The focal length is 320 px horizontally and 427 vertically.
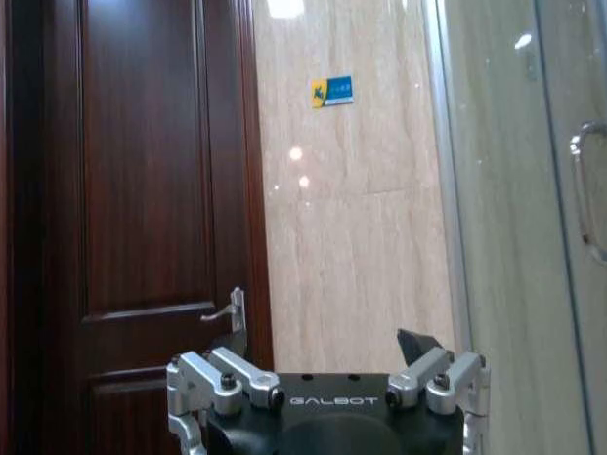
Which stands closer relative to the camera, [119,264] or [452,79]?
[452,79]

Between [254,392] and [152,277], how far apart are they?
1037 millimetres

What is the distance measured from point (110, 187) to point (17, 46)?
431mm

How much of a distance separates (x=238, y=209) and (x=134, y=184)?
0.362 meters

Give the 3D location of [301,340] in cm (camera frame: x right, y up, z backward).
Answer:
(-0.4, -23.9, -90.0)

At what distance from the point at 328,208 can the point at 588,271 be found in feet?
1.919

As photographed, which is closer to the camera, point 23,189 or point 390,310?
point 390,310

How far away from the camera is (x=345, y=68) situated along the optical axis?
0.962 metres

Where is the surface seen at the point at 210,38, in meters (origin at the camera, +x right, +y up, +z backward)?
(-0.315, 0.484, -1.098)

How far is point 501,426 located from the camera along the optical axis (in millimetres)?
673

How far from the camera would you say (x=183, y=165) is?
3.500ft

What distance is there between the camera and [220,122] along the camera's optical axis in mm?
1070

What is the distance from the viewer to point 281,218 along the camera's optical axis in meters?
0.935

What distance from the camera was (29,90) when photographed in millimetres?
1063

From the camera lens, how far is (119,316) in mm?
1038

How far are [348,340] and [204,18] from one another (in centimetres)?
93.0

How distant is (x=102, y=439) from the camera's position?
1010 mm

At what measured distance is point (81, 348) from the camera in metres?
1.037

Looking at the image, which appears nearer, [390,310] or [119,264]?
[390,310]

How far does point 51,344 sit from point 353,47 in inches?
47.10

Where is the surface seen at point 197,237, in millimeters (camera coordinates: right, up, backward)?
(-342, -25, -1044)
